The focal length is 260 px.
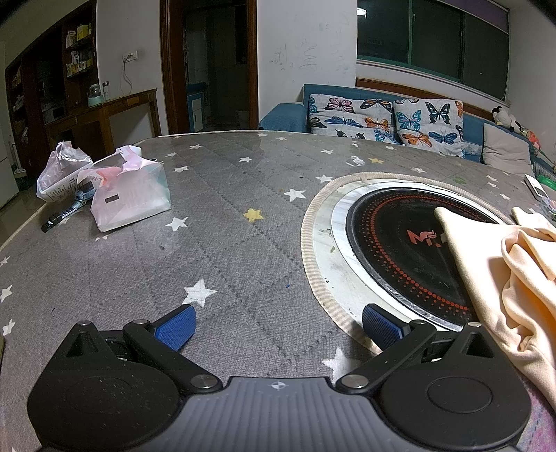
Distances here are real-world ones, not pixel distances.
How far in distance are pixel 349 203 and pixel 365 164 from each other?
0.136m

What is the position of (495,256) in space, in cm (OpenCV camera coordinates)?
(21.7, 1.3, 19.1)

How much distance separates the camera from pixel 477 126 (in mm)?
1522

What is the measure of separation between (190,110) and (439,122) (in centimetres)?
269.3

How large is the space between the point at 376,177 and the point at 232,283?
25.7 cm

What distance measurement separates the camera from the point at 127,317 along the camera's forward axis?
150 millimetres

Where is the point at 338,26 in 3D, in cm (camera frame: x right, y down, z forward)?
(45.4, -166.0, 141.2)

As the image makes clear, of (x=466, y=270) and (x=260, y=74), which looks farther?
(x=260, y=74)

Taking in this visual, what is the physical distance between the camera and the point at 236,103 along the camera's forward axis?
314.6cm

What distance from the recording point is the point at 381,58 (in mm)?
2006

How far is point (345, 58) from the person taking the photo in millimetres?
1583

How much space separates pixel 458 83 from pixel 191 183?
9.726 ft

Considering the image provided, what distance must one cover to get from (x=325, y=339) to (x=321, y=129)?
1607mm

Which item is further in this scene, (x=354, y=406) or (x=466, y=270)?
(x=466, y=270)

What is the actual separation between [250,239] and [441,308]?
6.52 inches

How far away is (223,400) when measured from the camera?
0.052 metres

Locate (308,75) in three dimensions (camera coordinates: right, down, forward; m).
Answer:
(0.223, -1.313, 1.708)

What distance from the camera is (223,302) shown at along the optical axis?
16.5 cm

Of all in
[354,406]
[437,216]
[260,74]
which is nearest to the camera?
[354,406]

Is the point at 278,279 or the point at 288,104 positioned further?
the point at 288,104

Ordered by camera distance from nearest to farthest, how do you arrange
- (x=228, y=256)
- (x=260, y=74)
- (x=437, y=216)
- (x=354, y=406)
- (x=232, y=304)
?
(x=354, y=406)
(x=232, y=304)
(x=228, y=256)
(x=437, y=216)
(x=260, y=74)

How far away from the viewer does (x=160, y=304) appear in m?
0.161

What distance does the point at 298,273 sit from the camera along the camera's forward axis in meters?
0.187
